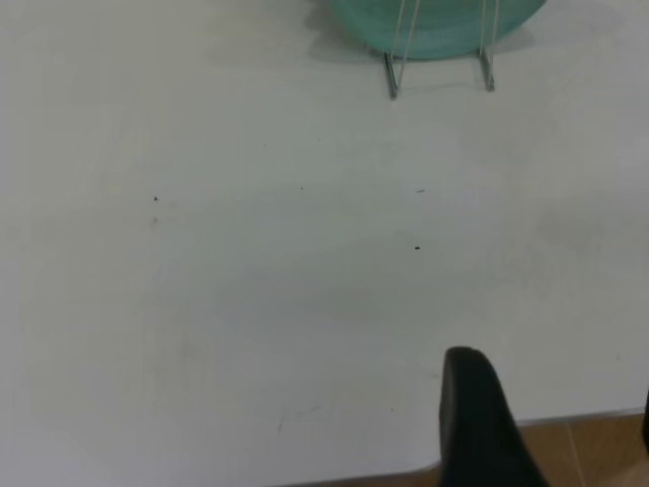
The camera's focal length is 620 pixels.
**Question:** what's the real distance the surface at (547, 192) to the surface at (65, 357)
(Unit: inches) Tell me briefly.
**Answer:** approx 14.8 inches

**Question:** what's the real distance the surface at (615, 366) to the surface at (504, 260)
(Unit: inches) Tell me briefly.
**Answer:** approx 4.0 inches

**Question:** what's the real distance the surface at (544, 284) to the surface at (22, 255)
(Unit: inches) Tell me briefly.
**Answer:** approx 15.4 inches

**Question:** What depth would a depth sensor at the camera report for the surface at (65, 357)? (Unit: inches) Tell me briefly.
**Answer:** Close to 17.3 inches.

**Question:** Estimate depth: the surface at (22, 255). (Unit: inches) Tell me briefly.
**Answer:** Close to 18.9 inches.

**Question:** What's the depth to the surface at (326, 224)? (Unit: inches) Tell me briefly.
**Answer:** About 18.9 inches.

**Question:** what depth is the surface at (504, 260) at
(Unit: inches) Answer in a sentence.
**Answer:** Its depth is about 18.1 inches.

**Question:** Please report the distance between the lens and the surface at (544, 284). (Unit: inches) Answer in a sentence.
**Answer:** The depth is 17.7 inches.

